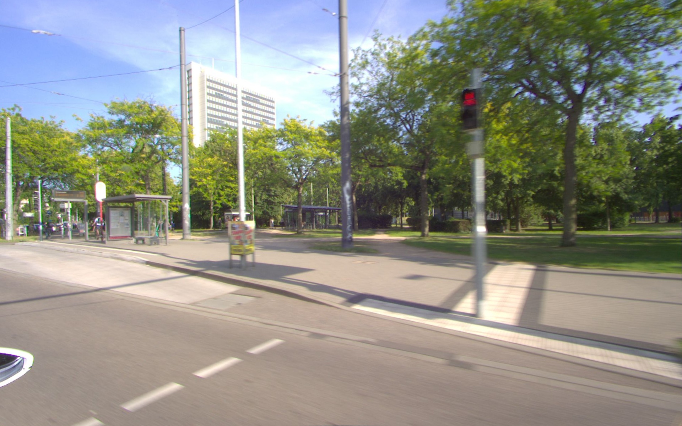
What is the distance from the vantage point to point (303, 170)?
97.9 feet

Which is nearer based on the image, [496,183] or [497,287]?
[497,287]

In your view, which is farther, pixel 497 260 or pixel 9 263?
pixel 9 263

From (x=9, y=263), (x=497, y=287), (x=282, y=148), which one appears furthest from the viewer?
(x=282, y=148)

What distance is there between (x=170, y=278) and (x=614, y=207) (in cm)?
4129

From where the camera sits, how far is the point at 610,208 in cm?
3521

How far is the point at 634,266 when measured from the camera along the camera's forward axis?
8.56 m

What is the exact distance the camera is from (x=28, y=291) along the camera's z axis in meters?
7.83

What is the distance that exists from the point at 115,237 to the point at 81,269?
9.91 metres

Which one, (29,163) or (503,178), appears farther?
(29,163)

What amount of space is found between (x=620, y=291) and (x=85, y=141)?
31.1 meters

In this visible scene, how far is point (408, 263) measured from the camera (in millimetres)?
10286

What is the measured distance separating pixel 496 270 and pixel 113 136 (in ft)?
93.4

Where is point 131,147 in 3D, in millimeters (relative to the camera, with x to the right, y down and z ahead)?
(-16608, -5475, 27560)

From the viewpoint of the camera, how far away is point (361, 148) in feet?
71.2

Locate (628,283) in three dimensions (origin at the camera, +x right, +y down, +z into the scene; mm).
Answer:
(5681, 1211, 6893)

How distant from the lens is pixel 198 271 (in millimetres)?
9294

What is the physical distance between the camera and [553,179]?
106ft

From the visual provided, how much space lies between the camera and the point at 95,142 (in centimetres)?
2609

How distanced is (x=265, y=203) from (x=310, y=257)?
167 ft

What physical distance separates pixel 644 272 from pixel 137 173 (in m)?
32.5

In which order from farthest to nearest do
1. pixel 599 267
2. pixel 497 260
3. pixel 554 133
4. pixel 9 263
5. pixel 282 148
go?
1. pixel 282 148
2. pixel 554 133
3. pixel 9 263
4. pixel 497 260
5. pixel 599 267

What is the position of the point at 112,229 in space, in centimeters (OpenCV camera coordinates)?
(-1288, 53, 1964)
